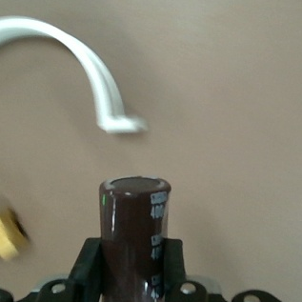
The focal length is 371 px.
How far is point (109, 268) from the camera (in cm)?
14.7
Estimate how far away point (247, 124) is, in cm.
27.7
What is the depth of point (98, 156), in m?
0.299
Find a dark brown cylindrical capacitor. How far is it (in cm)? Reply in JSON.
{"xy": [133, 253], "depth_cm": 14.3}
